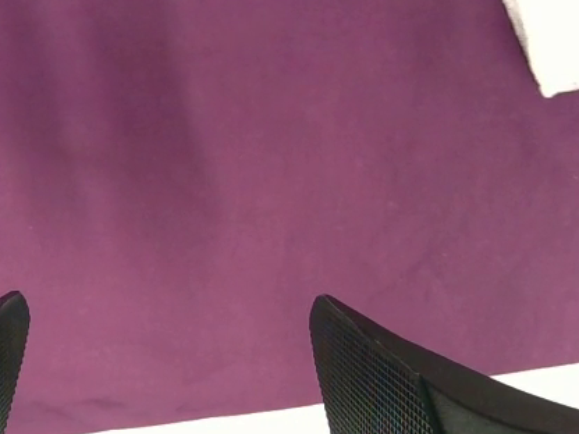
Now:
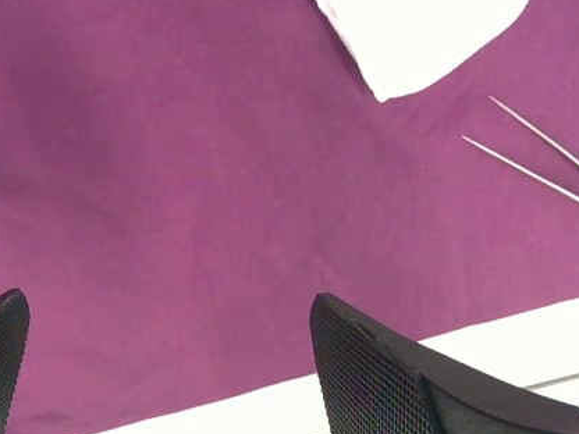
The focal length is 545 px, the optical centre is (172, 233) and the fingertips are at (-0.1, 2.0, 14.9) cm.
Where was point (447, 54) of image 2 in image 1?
out of view
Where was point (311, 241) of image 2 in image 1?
[422, 249]
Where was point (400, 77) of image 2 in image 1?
out of view
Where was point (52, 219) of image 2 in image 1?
[130, 197]
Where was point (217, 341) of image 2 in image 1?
[298, 346]
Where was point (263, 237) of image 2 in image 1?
[368, 240]
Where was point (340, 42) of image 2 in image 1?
[507, 18]
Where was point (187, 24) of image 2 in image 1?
out of view
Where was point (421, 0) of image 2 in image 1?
out of view
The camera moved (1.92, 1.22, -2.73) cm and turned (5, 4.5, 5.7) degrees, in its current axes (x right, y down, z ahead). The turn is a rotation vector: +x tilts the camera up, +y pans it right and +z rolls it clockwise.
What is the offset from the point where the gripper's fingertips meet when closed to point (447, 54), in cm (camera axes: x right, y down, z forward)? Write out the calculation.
Same point in image 1: out of view, so can't triangulate
Estimated depth ≈ 19.7 cm
Right of the camera ≈ 10.1 cm
Down from the camera ≈ -6.5 cm
From the fingertips = (right, down, depth) − fingertips = (10.1, -6.5, 19.7) − (-0.1, 2.0, 14.9) = (10.2, -8.5, 4.8) cm
Between the fingers? no
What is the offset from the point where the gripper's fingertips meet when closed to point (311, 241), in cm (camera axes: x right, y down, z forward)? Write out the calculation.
Same point in image 1: (422, 249)
Lens distortion: small
Corrected for the turn = (422, 249) rotated by (-5, -4.5, -5.7) degrees = (376, 273)
Shift in x = 376 − 311 = 65 px
Pixels from centre = 376 − 172 = 204 px
Depth = (focal length × move right − pixels from centre × move ahead) / shift = (545 × 1.92 − 204 × (-2.73)) / 65 = (1046.4 − (-556.92)) / 65 = 1603.32 / 65 = 24.7 cm
Right of the camera = (x − centre x) × depth / focal length = (311 − 172) × 24.7 / 545 = 6.3 cm
Down from the camera = (y − centre y) × depth / focal length = (241 − 233) × 24.7 / 545 = 0.4 cm
From the fingertips = (right, down, depth) − fingertips = (6.3, 0.4, 24.7) − (-0.1, 2.0, 14.9) = (6.4, -1.6, 9.8) cm
Between the fingers? no
